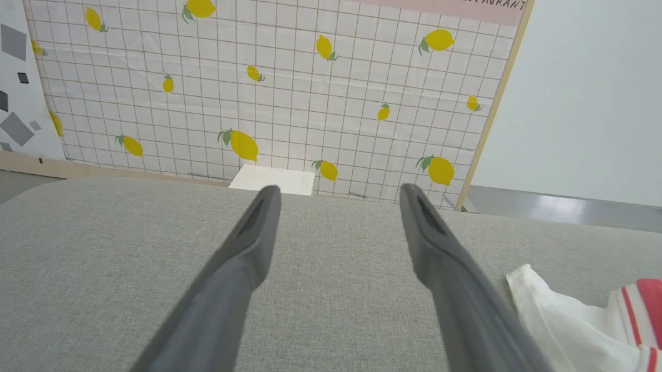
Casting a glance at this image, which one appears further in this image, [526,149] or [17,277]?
[526,149]

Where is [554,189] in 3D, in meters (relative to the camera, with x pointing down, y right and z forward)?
(0.013, 0.859, 1.168)

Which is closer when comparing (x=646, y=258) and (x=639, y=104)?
(x=646, y=258)

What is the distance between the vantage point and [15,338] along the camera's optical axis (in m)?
0.20

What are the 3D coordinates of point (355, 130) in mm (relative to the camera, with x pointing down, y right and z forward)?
(-164, 71, 882)

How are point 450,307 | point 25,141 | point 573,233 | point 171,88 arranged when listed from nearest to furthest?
point 450,307 < point 573,233 < point 171,88 < point 25,141

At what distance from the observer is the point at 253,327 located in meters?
0.23

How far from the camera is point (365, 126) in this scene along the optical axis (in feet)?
2.87

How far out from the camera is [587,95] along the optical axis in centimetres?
98.3

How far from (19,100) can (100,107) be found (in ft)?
0.84

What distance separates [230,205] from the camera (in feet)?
1.23

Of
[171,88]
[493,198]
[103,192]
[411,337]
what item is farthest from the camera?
[493,198]

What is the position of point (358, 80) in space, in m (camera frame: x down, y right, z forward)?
(-0.287, 0.074, 0.812)

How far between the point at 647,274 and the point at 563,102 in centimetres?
85.9

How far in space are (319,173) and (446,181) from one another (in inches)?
15.58

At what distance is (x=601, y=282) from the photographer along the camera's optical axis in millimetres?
323

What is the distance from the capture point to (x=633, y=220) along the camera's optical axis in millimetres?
1192

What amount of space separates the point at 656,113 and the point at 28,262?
1.61 metres

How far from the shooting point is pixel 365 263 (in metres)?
0.31

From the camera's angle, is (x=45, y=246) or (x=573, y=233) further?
(x=573, y=233)

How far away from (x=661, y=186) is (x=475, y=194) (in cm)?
73.8

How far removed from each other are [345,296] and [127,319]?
6.63 inches

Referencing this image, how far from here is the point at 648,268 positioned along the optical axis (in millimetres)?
357
